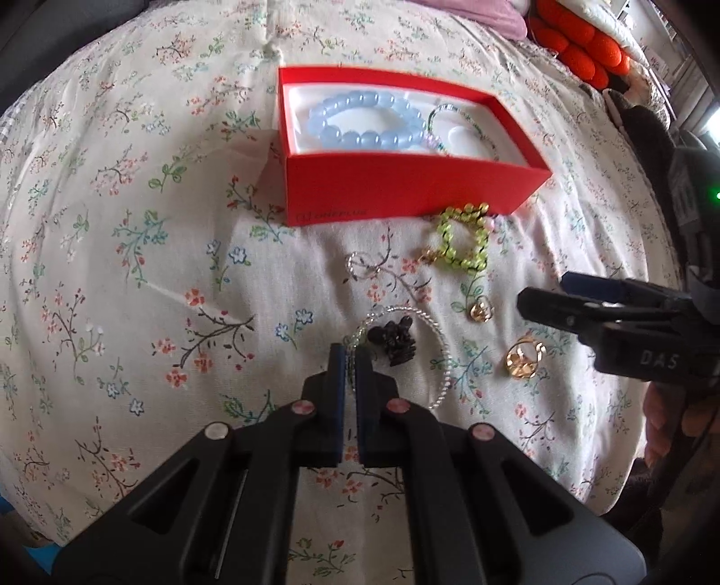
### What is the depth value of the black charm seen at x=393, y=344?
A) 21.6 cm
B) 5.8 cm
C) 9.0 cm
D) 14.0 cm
D) 14.0 cm

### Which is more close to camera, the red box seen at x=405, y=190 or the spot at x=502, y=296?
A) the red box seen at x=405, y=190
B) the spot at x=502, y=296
A) the red box seen at x=405, y=190

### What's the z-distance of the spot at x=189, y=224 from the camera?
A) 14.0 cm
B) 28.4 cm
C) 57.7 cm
A) 14.0 cm

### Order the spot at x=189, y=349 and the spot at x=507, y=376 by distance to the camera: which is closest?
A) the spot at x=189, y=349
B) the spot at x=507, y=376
A) the spot at x=189, y=349

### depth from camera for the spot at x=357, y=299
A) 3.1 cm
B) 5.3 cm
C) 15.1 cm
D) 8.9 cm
C) 15.1 cm

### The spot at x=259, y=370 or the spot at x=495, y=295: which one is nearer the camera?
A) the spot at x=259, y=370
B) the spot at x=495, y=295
A) the spot at x=259, y=370

